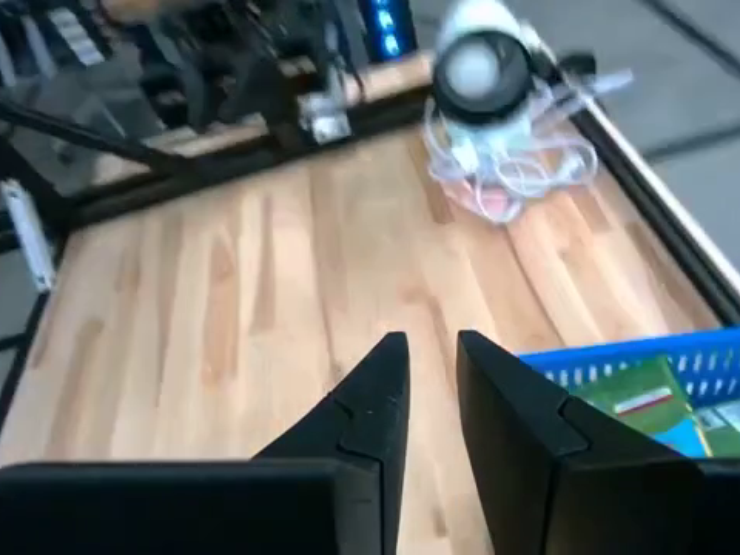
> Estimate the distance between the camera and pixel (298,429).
About 6.6 centimetres
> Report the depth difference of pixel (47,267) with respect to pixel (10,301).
About -156.0 centimetres
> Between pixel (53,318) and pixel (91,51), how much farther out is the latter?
About 111.9 centimetres
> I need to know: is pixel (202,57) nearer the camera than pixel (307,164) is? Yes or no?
Yes
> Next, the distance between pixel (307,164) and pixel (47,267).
About 39.9 centimetres
